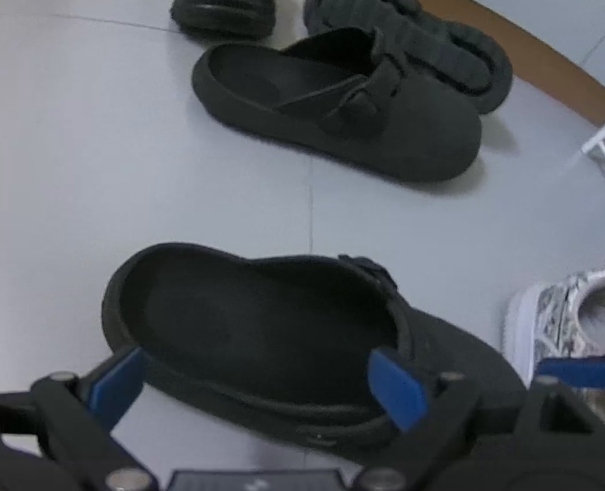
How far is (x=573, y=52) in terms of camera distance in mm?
622

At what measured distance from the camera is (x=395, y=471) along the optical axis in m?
0.062

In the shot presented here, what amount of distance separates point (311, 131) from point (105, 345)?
0.773 ft

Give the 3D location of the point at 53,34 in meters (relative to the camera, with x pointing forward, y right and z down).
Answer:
(0.367, -0.259, -0.229)

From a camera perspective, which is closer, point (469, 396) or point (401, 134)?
point (469, 396)

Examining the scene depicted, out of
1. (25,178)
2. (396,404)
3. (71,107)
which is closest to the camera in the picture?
(396,404)

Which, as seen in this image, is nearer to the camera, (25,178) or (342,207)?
(25,178)

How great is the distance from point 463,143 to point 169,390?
0.343 metres

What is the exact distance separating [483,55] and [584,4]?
0.350 metres

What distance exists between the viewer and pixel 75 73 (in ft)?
1.143

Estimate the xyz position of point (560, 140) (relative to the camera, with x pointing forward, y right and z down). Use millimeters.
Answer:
(633, 448, -179)

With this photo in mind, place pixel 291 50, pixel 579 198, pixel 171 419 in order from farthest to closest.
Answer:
pixel 579 198
pixel 291 50
pixel 171 419

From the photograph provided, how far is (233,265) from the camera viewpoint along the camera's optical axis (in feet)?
0.860

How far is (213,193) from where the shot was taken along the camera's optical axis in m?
0.331

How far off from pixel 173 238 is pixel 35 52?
0.265 meters

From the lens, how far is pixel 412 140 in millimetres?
375

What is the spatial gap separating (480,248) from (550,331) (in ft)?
0.420

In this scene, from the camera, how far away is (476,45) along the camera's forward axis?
430mm

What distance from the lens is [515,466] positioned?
0.197 ft

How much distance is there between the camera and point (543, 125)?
633 millimetres

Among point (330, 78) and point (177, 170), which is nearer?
point (177, 170)

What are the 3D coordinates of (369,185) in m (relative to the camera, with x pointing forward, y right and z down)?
(0.394, 0.062, -0.055)

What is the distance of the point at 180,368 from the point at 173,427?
0.138 ft
